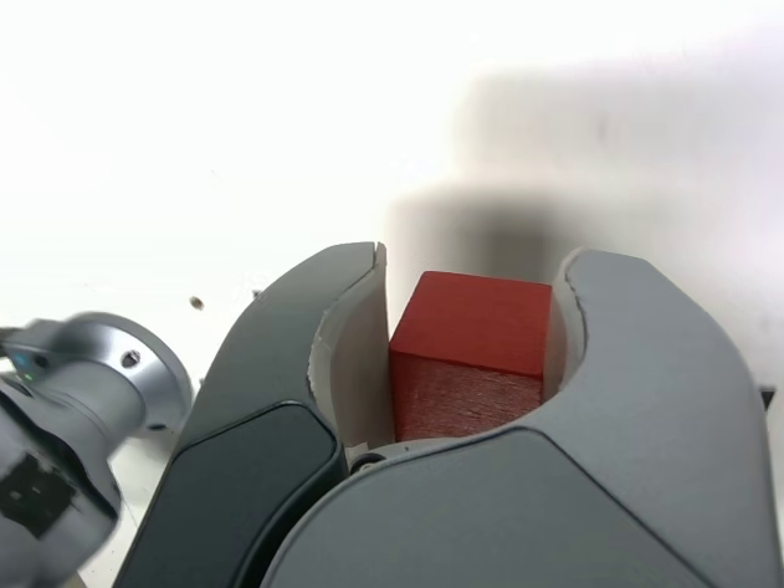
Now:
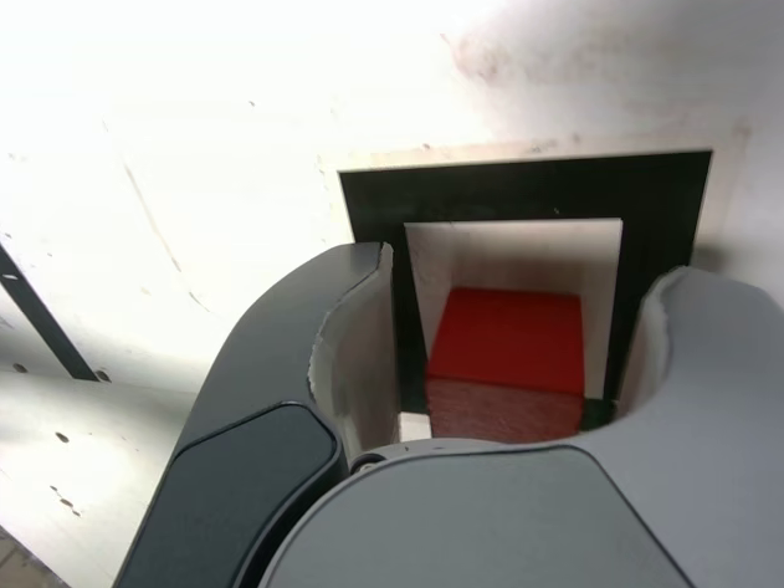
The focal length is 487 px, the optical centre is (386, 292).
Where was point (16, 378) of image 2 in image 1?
hidden
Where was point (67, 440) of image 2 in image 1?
hidden
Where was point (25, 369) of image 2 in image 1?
hidden
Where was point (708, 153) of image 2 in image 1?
[774, 391]
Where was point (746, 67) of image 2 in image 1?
out of view
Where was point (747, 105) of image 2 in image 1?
out of view
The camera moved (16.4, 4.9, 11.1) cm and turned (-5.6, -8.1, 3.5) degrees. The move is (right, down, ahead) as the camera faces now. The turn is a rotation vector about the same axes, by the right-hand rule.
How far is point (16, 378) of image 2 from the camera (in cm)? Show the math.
Same point in image 1: hidden, so can't triangulate
Depth ≈ 28.7 cm
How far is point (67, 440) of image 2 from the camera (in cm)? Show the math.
Same point in image 1: hidden, so can't triangulate
Depth ≈ 32.1 cm
